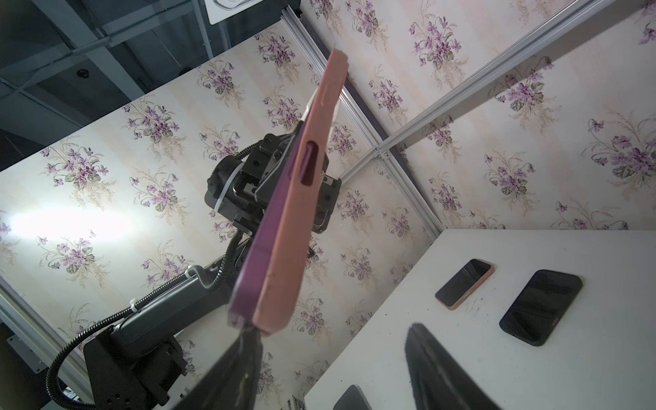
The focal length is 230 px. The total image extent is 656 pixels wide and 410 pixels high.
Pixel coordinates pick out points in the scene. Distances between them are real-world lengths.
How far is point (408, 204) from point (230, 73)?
76.6cm

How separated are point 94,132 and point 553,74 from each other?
108.4cm

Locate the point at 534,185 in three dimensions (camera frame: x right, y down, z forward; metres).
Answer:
(0.491, -0.039, 0.560)

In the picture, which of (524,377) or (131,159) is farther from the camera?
(131,159)

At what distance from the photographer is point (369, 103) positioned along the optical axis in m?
0.874

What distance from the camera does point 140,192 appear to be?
0.646 metres

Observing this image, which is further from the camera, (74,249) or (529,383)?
(74,249)

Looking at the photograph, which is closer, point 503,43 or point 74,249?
point 503,43

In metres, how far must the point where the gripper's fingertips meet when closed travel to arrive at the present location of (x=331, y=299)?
0.740

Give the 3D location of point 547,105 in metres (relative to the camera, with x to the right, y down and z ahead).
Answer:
(0.436, -0.186, 0.468)

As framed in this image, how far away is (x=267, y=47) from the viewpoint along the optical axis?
0.799 m

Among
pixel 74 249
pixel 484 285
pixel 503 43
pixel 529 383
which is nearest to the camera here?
pixel 529 383

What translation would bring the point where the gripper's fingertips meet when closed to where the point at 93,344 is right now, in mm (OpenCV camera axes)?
(-311, 122, 205)

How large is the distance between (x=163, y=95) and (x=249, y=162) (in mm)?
665

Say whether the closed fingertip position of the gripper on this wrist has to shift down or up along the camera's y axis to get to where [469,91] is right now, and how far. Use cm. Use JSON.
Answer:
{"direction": "up", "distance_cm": 27.3}

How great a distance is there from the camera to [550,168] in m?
0.517

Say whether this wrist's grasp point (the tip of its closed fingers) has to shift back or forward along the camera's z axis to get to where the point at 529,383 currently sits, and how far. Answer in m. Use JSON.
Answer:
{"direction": "forward", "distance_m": 0.262}

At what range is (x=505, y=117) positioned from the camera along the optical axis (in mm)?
541

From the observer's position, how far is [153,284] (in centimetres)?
63.5

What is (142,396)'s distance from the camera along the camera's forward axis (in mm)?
311

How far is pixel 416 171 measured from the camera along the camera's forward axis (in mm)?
888

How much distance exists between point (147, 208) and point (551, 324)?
0.944 metres

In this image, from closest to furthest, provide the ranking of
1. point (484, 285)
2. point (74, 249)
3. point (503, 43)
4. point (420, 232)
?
1. point (503, 43)
2. point (484, 285)
3. point (74, 249)
4. point (420, 232)

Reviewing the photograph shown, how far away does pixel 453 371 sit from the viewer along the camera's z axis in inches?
2.48

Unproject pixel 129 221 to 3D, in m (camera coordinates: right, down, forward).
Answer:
(-0.559, 0.047, 0.631)

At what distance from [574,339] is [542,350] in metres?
0.047

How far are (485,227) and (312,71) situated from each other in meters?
0.773
